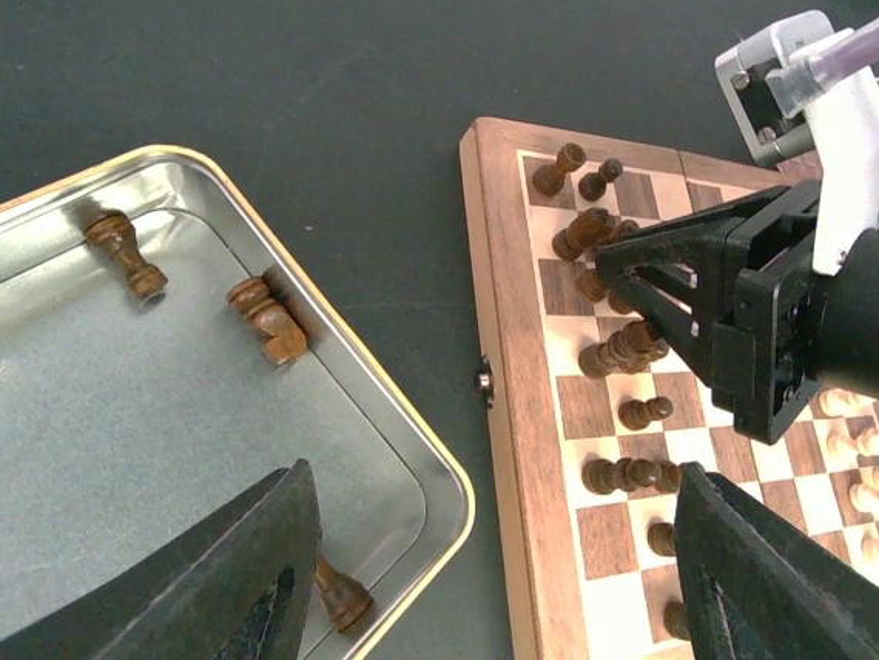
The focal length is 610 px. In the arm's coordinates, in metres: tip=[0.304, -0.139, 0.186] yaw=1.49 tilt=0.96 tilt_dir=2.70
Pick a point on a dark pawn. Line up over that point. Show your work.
Dark pawn: pixel (594, 182)
Spot straight below the gripper: (300, 541)
Offset right in the picture: about 0.124 m
Offset up in the picture: about 0.184 m
Picture right, in the arm's axes = (cos(yaw), sin(yaw)) = (cos(1.49), sin(1.49)) = (0.081, 0.997)
Picture up, in the arm's axes = (-sin(yaw), cos(yaw)) = (-0.997, 0.081)
Move = offset right * picture right + offset up * picture up = 0.124 * (0.081, 0.997) + 0.184 * (-0.997, 0.081) = (-0.173, 0.139) m
Target = tip + move = (0.304, -0.139) + (-0.173, 0.139) = (0.131, 0.000) m
Distance to move = sqrt((-0.173)^2 + 0.139^2) = 0.222 m
Lined up to begin with (within 0.02 m)? 0.222 >= 0.02, so no
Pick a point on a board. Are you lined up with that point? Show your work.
Board: pixel (591, 591)
Spot straight below the gripper: (300, 541)
Offset right in the picture: about 0.122 m
Offset up in the picture: about -0.017 m
Picture right, in the arm's axes = (cos(yaw), sin(yaw)) = (cos(1.49), sin(1.49)) = (0.081, 0.997)
Picture up, in the arm's axes = (-sin(yaw), cos(yaw)) = (-0.997, 0.081)
Move = offset right * picture right + offset up * picture up = 0.122 * (0.081, 0.997) + (-0.017) * (-0.997, 0.081) = (0.027, 0.120) m
Target = tip + move = (0.304, -0.139) + (0.027, 0.120) = (0.331, -0.019) m
Distance to move = sqrt(0.027^2 + 0.120^2) = 0.123 m
Lined up (within 0.02 m)? 0.123 >= 0.02, so no
